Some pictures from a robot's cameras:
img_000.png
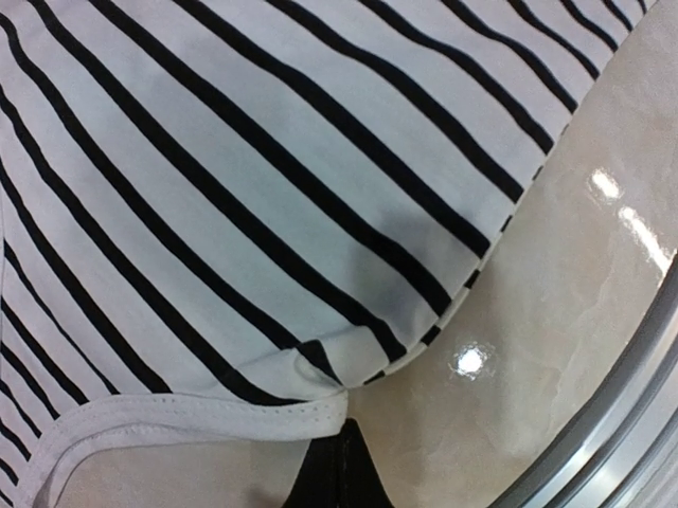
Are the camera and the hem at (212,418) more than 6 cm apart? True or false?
true
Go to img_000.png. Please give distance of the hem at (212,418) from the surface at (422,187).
8.7 cm
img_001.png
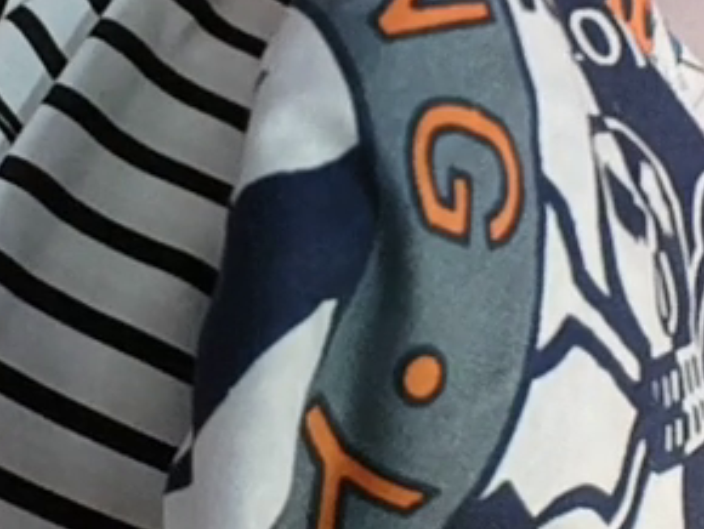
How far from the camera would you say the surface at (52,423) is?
14.6 cm
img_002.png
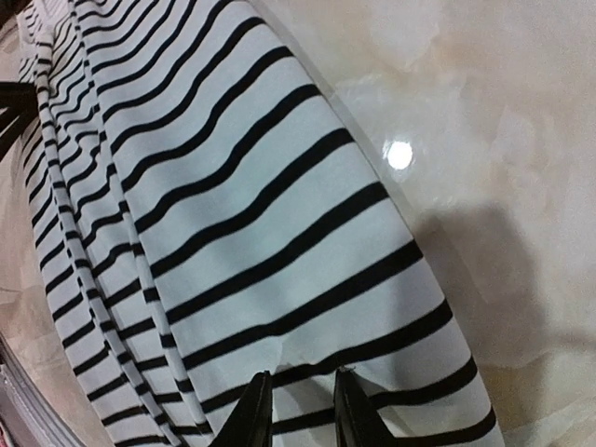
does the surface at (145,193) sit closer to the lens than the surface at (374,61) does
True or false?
false
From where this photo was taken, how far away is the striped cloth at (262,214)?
10.5 cm
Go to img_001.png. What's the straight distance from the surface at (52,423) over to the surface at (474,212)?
9.0 cm
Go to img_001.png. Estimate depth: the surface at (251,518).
8.6 cm
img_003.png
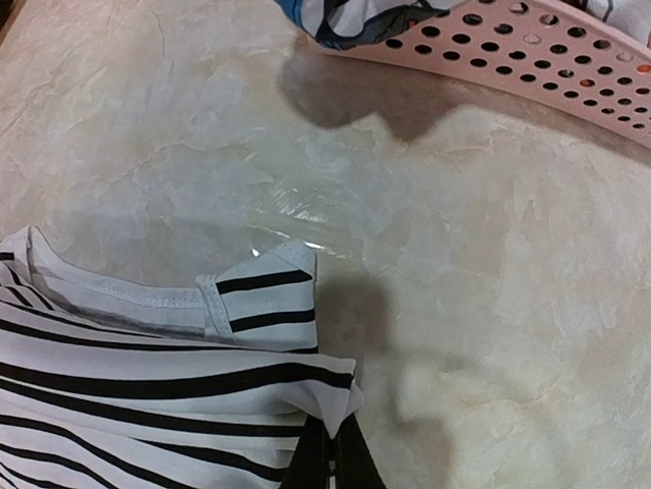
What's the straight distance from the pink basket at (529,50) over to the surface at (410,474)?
21.9 cm
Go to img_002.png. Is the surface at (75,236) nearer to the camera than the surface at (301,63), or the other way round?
the surface at (301,63)
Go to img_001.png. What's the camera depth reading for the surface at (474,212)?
10.5 cm
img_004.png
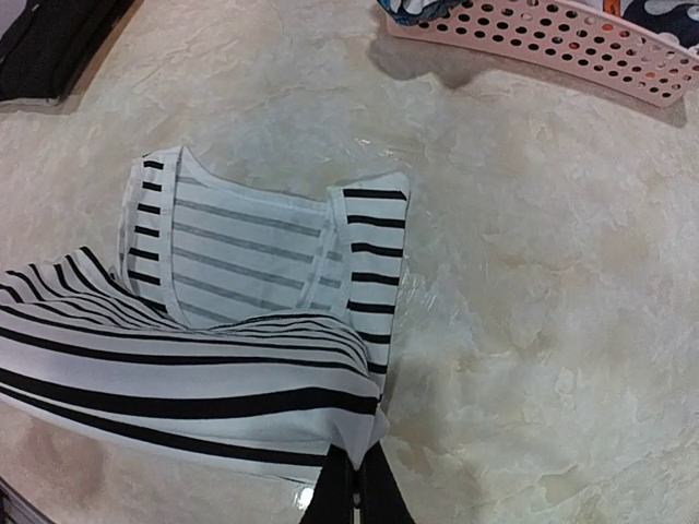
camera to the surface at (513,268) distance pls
23.2 cm
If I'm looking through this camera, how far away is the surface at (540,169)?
24.2 cm
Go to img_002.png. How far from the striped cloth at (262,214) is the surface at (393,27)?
7.7 cm
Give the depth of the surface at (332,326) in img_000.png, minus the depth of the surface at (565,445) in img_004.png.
-11.4 cm
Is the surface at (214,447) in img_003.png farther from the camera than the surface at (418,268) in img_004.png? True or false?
false
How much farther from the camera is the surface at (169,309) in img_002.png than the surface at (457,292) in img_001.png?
2.0 cm
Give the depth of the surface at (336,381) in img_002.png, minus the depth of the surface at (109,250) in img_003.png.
-7.7 cm
